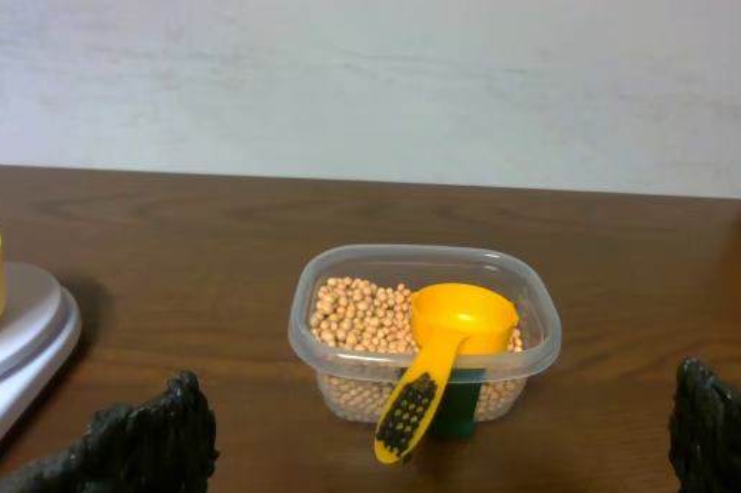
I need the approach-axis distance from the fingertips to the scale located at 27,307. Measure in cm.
Still 17.9 cm.
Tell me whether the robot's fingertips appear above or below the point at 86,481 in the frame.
In the frame, the robot's fingertips are above the point at 86,481.
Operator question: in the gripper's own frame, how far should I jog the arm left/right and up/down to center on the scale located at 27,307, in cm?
The in-plane displacement from the gripper axis to the scale located at 27,307 amounts to 25.9 cm to the left and 8.2 cm down.
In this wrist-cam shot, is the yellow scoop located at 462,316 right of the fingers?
yep
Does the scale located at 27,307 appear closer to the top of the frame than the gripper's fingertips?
Yep.
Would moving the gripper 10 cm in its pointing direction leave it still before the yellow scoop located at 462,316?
yep
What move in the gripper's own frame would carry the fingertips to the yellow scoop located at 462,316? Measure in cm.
Move 1.9 cm to the right, 9.1 cm down and 18.6 cm forward.
